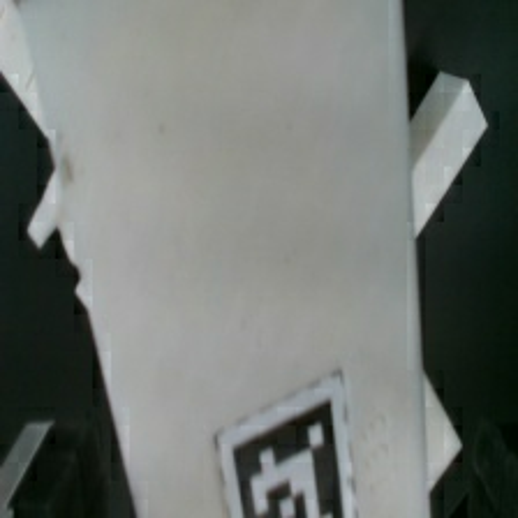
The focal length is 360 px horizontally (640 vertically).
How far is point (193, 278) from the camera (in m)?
0.063
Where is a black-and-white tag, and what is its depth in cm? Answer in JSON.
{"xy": [290, 459], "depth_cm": 7.1}
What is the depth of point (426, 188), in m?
0.212
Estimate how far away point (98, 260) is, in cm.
6.1
